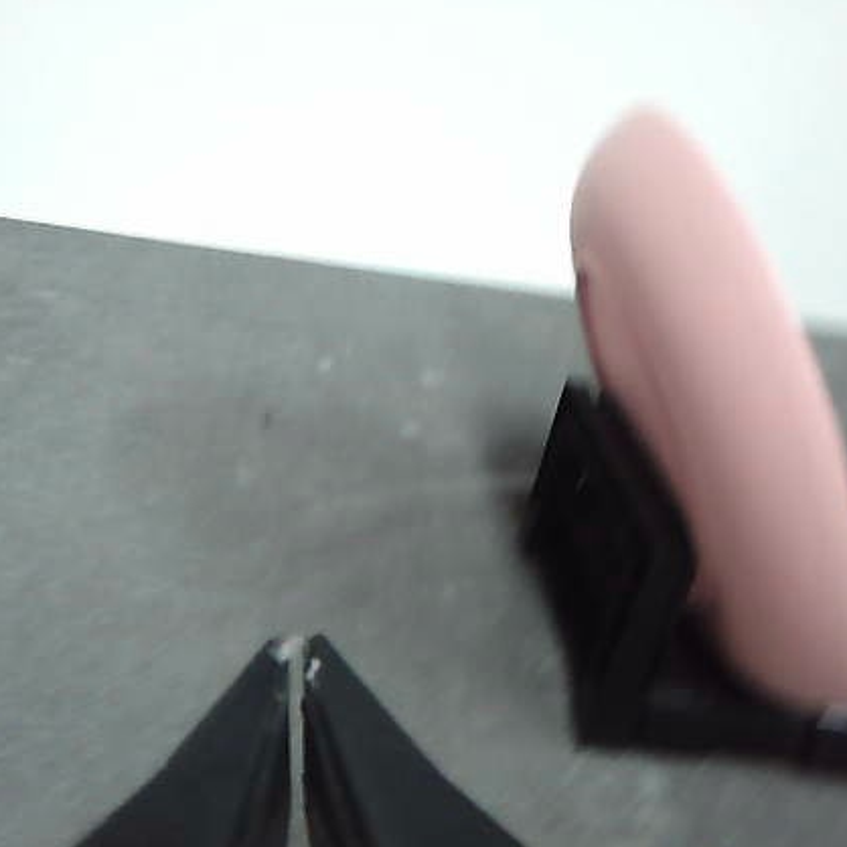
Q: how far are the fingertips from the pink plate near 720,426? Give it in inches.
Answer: Roughly 6.1in.
